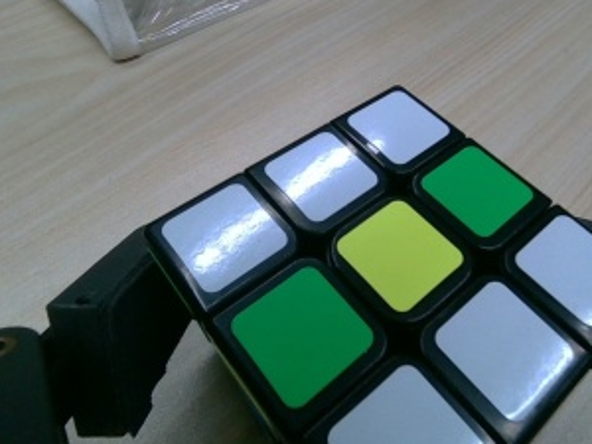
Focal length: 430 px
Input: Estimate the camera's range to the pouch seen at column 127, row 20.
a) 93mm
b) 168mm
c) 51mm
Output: b
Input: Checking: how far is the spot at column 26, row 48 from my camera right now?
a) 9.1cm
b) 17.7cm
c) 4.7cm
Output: b
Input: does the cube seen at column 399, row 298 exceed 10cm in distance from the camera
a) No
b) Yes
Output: a
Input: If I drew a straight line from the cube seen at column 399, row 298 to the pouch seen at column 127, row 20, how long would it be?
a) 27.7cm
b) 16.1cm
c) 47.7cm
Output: b
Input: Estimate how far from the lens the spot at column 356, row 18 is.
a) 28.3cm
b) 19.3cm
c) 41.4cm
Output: b
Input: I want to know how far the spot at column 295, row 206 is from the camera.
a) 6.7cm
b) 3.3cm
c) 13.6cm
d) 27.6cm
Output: a
